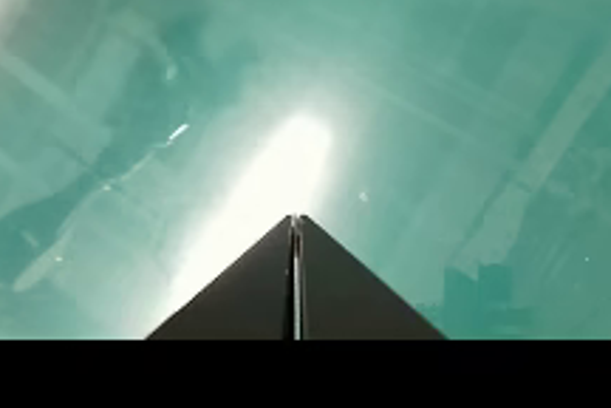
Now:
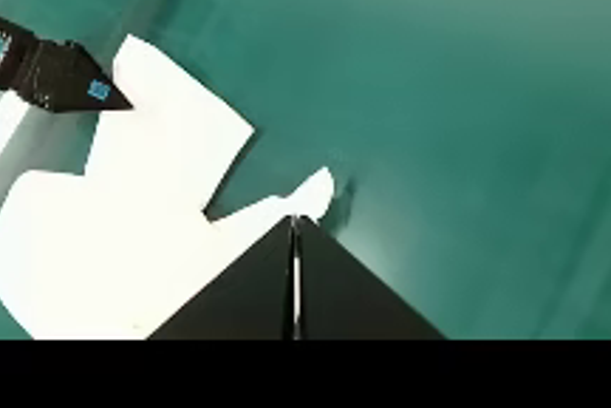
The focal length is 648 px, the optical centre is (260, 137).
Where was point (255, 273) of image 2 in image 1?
on the gripper
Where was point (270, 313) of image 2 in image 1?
on the gripper
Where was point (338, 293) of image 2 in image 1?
on the gripper
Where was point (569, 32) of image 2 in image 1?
out of view
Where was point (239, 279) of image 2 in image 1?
on the gripper
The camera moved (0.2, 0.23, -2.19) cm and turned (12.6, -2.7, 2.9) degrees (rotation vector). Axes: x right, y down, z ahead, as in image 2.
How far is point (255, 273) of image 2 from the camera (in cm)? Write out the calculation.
Same point in image 1: it moves with the camera, so can't triangulate
Depth by eye: about 12.9 cm
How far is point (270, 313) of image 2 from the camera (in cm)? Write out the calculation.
Same point in image 1: it moves with the camera, so can't triangulate
Depth by eye: about 11.2 cm
